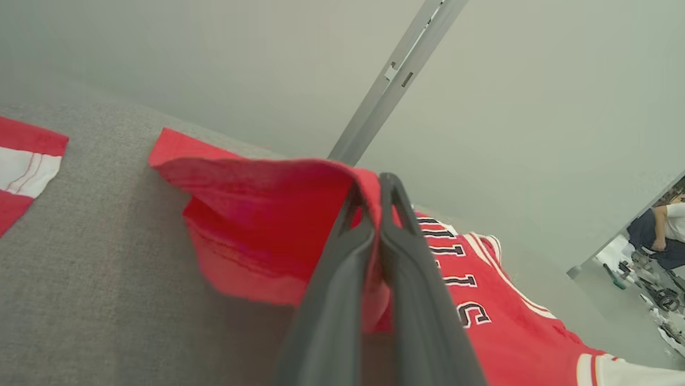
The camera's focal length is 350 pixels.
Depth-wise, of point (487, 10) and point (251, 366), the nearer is point (251, 366).
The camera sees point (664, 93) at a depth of 83.2 cm.
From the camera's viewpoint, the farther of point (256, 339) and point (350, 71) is point (350, 71).
